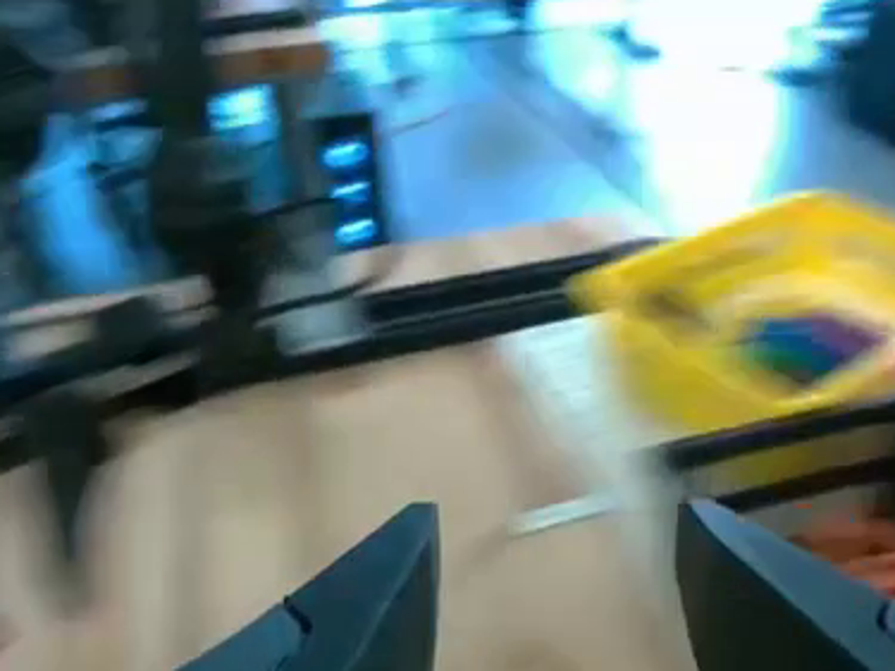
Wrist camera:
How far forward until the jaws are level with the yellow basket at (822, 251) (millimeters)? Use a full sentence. For the fingertips to be even with the yellow basket at (822, 251), the arm must advance 293 millimeters.
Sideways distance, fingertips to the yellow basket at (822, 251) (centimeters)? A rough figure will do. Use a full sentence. The off-center distance of the yellow basket at (822, 251) from the gripper centerline is 15 centimeters right.
